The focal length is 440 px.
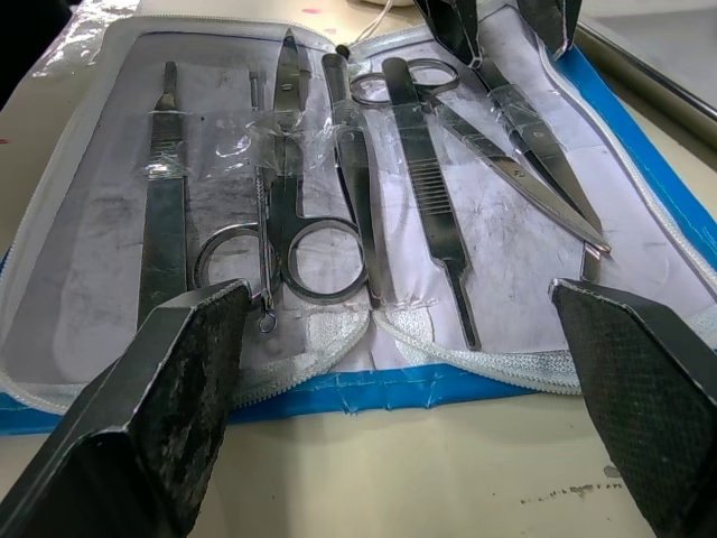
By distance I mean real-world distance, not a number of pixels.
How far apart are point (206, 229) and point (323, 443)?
2.40 inches

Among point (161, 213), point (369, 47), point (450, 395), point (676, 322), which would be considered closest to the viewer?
point (676, 322)

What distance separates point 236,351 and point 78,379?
0.031 meters

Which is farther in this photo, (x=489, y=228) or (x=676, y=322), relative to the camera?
(x=489, y=228)

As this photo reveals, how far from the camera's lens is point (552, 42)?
167 mm

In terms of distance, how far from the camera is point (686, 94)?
0.149 metres

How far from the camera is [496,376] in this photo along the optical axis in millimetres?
90

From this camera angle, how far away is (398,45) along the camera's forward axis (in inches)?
7.02

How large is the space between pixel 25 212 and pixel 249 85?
81mm

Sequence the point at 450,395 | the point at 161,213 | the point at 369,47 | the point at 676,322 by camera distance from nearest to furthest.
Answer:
the point at 676,322 → the point at 450,395 → the point at 161,213 → the point at 369,47

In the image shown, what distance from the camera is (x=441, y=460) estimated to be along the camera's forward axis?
8.3 centimetres

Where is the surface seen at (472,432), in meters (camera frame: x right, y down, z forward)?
(0.022, 0.033, 0.086)

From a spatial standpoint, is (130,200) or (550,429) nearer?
(550,429)

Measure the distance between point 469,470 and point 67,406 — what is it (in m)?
0.075

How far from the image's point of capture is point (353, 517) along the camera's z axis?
0.077 metres

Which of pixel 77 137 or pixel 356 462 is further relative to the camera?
pixel 77 137

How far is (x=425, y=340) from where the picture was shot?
95 mm

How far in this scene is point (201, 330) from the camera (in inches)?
2.77

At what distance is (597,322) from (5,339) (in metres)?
0.112

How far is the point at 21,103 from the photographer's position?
0.142 metres

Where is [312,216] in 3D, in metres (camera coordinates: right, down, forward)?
(-0.012, -0.013, 0.117)

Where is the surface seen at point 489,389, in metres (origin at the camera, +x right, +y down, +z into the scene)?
(0.027, 0.025, 0.091)

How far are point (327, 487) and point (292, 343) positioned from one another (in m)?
0.029
